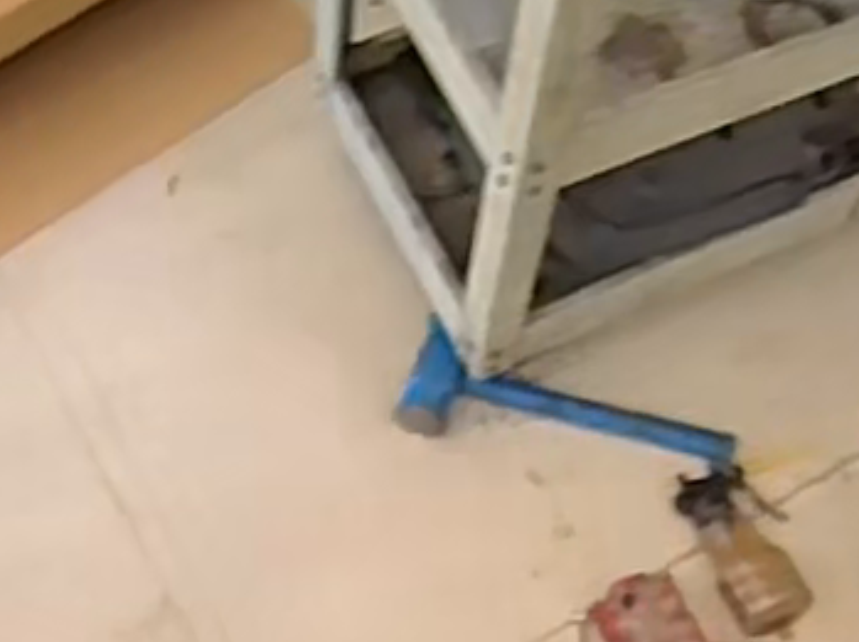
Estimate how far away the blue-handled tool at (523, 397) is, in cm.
148.0
